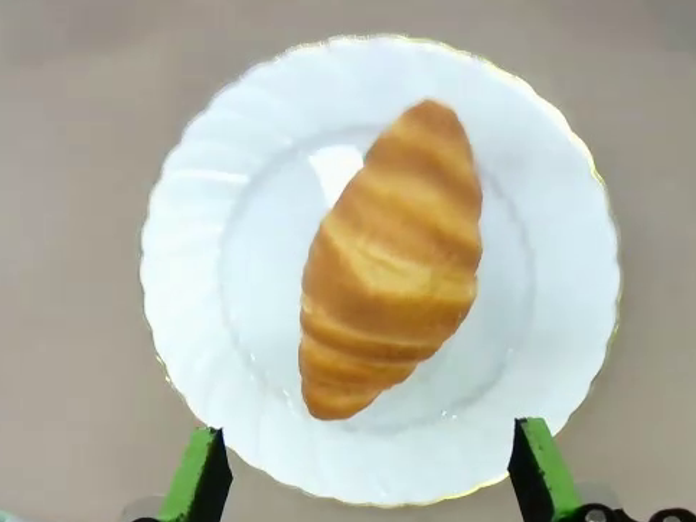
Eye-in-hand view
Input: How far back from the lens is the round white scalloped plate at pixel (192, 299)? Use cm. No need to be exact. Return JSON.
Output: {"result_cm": 24}
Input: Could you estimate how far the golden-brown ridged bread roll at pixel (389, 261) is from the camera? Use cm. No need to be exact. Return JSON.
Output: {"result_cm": 19}
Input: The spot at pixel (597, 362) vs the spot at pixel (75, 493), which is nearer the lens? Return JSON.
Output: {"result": "spot at pixel (597, 362)"}
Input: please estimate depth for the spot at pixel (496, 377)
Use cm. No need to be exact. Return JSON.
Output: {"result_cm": 23}
